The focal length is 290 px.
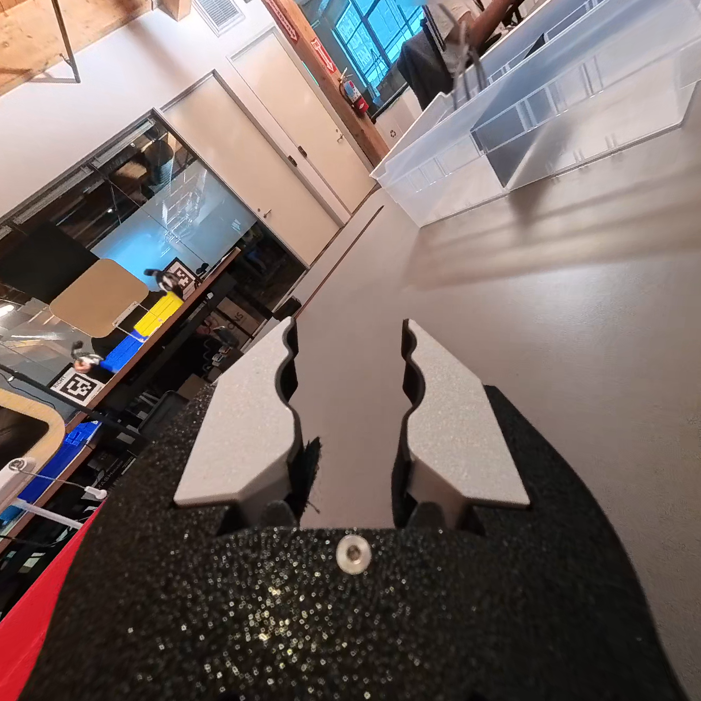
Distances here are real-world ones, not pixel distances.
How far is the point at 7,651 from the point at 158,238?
13.334 ft

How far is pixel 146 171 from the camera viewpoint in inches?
130.98

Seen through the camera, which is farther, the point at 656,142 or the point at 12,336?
the point at 12,336

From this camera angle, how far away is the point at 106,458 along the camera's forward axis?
166.5 cm

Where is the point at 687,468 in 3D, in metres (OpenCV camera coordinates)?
(0.124, 0.043, 0.108)

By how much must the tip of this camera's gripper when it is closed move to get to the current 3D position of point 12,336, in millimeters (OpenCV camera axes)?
(-3206, -115, 2641)

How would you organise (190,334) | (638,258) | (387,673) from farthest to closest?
(190,334) → (638,258) → (387,673)

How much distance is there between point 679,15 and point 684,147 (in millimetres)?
75

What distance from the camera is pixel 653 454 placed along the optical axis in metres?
0.116

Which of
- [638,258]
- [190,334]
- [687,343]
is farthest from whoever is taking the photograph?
[190,334]

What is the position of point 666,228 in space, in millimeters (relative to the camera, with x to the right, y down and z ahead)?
(187, -72, 175)

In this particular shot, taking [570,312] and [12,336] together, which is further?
[12,336]

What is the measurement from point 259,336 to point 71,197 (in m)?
3.833

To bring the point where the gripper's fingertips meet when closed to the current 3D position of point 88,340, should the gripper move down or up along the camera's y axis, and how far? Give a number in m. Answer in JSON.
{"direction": "up", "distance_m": 0.087}

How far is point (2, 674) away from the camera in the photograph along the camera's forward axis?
0.653 feet

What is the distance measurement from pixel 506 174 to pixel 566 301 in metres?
0.200

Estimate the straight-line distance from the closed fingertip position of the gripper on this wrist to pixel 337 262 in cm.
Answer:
52.1

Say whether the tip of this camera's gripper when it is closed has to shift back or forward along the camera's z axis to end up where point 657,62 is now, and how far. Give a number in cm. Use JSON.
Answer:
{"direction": "forward", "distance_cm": 4.8}

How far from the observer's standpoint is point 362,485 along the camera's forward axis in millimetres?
204

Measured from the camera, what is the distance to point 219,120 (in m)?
3.680

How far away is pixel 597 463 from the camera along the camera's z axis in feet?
0.415

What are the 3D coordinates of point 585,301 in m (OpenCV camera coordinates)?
(0.144, -0.030, 0.179)

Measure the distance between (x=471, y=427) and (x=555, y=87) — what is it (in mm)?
308

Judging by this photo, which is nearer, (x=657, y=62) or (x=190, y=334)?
(x=657, y=62)

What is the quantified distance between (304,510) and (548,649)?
0.212 metres

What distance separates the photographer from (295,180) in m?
4.274

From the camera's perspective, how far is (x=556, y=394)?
15.6cm
